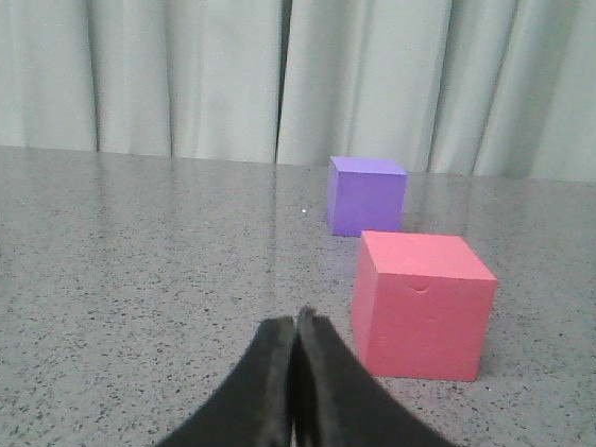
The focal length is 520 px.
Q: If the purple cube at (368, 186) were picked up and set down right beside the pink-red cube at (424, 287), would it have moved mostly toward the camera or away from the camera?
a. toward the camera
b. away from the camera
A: a
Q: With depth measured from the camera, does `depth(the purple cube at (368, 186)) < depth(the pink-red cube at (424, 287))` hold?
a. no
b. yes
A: a
